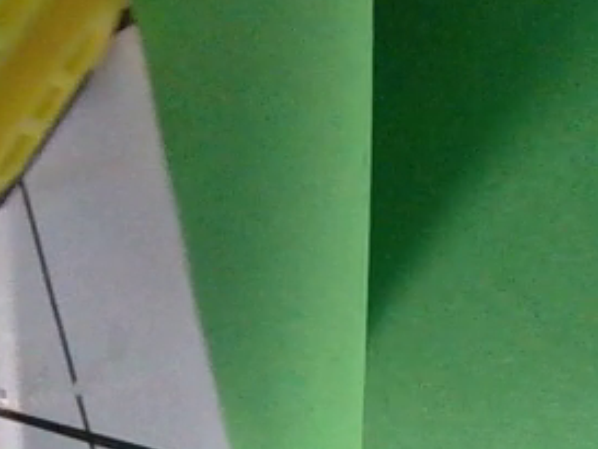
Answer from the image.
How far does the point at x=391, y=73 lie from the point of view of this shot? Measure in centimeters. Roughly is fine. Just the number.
12
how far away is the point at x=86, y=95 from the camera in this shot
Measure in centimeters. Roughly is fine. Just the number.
20
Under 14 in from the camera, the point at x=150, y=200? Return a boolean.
True
